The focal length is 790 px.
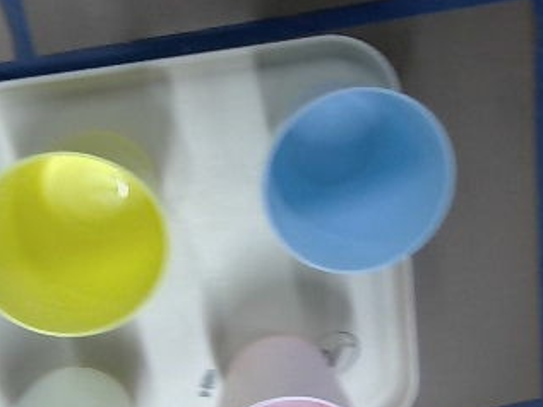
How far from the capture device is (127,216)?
0.354 m

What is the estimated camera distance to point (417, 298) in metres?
0.418

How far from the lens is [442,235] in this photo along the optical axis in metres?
0.408

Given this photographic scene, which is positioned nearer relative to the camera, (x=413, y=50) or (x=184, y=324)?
(x=413, y=50)

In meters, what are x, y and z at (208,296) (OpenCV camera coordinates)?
(-0.032, 0.047, 0.400)

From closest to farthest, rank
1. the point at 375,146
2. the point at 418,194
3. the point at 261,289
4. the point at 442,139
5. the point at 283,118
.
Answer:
the point at 442,139
the point at 418,194
the point at 375,146
the point at 283,118
the point at 261,289

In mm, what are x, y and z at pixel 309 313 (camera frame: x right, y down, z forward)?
(20, 57, 410)

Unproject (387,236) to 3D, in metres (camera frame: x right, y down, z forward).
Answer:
(0.048, 0.014, 0.323)

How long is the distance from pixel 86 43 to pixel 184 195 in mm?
81

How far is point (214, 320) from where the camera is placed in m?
0.404

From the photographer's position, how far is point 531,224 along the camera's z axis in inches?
16.15

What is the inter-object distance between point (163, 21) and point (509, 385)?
27.1 centimetres

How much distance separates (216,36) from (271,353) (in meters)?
0.153

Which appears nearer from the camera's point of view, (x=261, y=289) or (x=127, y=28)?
(x=127, y=28)

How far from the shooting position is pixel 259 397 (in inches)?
13.27

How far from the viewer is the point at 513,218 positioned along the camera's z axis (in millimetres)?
408

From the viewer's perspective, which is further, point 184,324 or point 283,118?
point 184,324

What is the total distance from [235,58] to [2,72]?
0.340 ft

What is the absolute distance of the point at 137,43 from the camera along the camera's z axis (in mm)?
366

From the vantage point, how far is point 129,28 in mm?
364

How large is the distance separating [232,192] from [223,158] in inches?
0.68

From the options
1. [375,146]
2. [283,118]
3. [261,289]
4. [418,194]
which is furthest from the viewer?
[261,289]

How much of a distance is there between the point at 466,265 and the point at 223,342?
13.4cm
